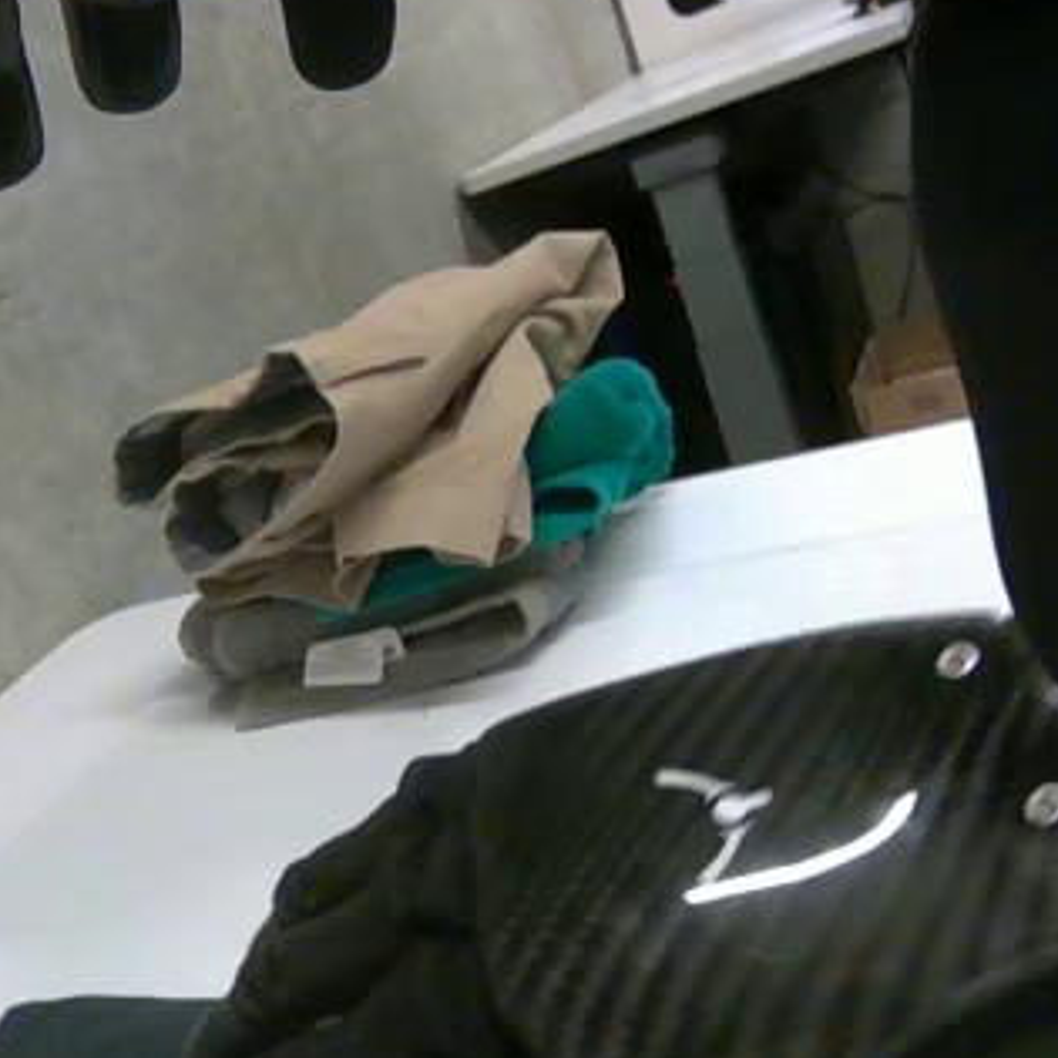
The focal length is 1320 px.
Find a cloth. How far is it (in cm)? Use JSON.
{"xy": [364, 441], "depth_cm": 56.7}
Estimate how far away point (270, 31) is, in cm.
140.7
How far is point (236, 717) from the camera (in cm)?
68.3
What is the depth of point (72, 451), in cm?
102.3
